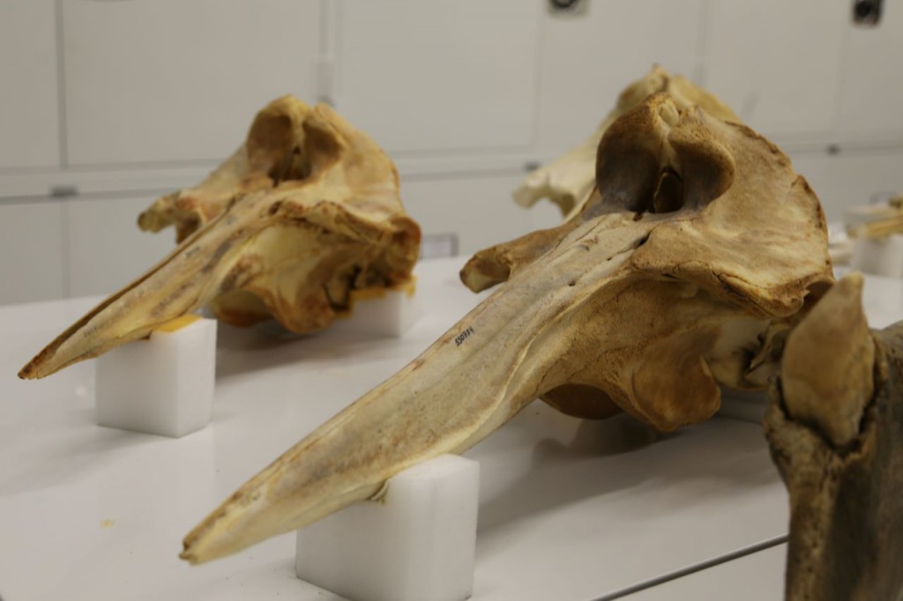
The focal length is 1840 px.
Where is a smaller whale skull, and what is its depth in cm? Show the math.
Pixel: (579, 318)
Edge pixels: (187, 558), (805, 183)
Size in pixels = sqrt((805 - 187)^2 + (558 - 183)^2) = 723 px
True size ≈ 59.5 cm
Distance = focal length * true size / size in pixels = 1840 * 59.5 / 723 = 151.4 cm
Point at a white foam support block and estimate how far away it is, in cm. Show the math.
Pixel: (160, 382)
Edge pixels: (97, 418), (215, 349)
Size in pixels = sqrt((215 - 97)^2 + (418 - 349)^2) = 137 px
True size ≈ 12.0 cm
Distance = focal length * true size / size in pixels = 1840 * 12.0 / 137 = 161.2 cm
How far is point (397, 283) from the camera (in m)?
1.936
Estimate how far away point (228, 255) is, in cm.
171.8
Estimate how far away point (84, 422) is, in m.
1.641
